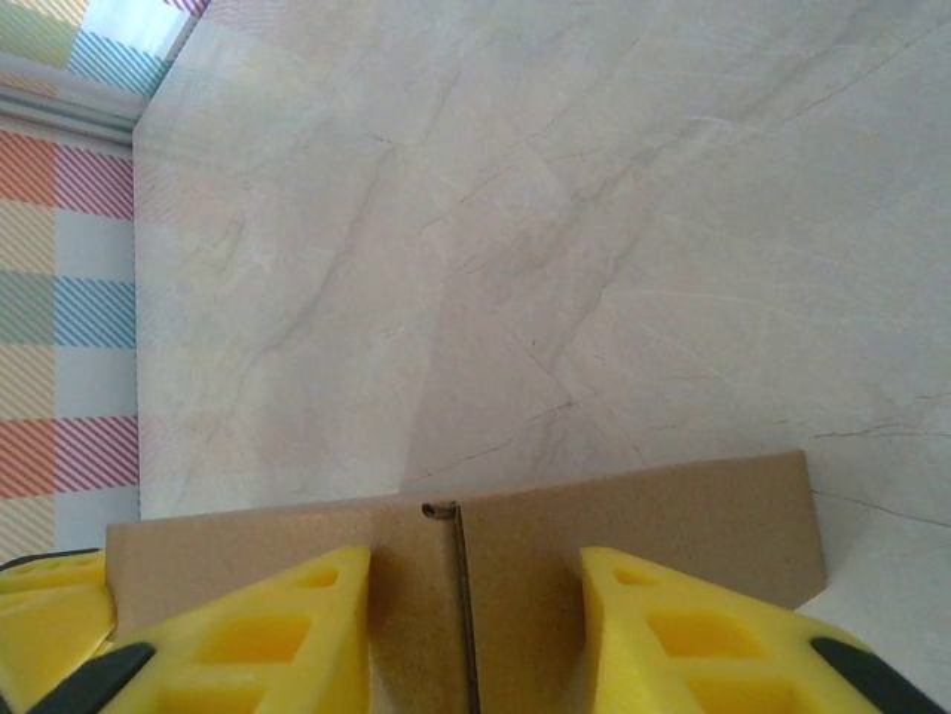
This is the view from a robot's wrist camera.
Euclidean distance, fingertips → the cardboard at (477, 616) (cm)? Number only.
1.3
